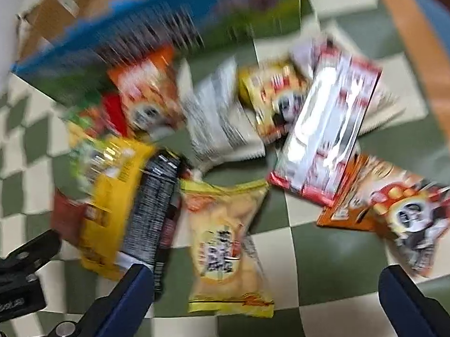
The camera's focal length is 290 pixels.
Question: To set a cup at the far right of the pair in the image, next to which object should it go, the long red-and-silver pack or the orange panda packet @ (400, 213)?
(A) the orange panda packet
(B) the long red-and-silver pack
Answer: (A) the orange panda packet

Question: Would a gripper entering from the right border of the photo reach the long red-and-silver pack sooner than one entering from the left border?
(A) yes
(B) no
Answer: (A) yes

